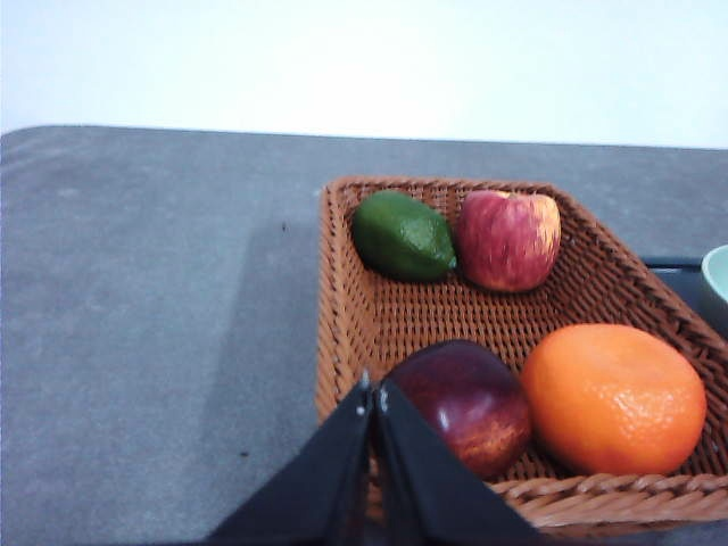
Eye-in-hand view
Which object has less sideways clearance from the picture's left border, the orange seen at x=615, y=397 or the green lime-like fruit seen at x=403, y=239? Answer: the green lime-like fruit
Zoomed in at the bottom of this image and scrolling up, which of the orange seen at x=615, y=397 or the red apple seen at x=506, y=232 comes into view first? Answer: the orange
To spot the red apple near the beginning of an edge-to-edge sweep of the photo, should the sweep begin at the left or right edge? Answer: right
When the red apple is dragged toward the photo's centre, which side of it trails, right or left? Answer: right
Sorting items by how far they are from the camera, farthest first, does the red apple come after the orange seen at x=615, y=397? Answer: no
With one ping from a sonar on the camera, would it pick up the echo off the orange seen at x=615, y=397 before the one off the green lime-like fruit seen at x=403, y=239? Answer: yes
